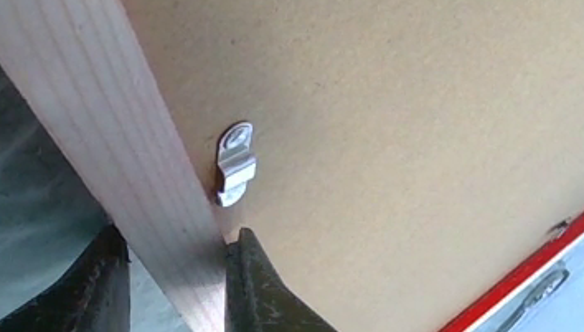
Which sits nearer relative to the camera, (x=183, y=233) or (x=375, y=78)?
(x=183, y=233)

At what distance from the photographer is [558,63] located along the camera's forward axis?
0.753 feet

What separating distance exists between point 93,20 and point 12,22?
12 millimetres

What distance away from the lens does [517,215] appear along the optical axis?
0.336m

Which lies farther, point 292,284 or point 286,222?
point 292,284

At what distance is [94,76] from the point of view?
0.323 ft

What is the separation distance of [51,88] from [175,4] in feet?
0.081

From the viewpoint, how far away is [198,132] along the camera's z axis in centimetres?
13.4

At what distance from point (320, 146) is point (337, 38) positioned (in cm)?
3.3

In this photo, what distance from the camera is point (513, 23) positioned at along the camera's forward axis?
188mm

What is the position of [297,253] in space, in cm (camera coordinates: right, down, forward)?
(0.1, 2.4, 20.2)

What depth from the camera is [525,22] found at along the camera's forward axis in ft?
0.628

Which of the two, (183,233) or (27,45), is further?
(183,233)

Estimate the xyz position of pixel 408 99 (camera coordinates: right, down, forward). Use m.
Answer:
(0.028, -0.016, 0.180)

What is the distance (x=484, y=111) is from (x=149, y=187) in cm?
12.6

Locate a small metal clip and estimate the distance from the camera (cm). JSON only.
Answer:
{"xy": [235, 162], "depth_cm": 14.9}

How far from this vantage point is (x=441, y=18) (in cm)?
16.2

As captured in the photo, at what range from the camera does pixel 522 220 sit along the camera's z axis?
34.9 centimetres
